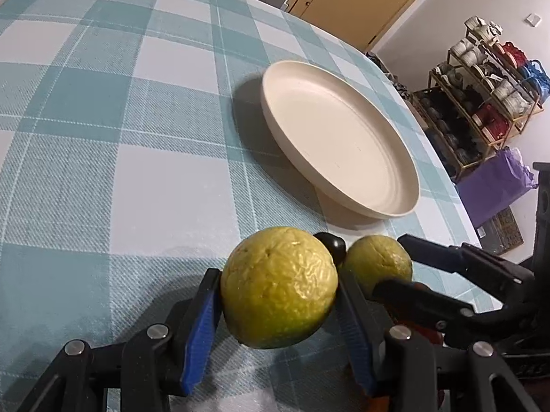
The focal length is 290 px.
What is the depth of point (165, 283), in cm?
13.1
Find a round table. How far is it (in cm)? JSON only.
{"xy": [52, 133], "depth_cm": 13.2}
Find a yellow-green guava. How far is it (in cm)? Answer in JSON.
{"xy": [278, 286], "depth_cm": 9.4}
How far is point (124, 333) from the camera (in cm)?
10.7
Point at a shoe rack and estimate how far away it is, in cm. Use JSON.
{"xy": [494, 90], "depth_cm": 120.6}
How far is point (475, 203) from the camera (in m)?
1.341
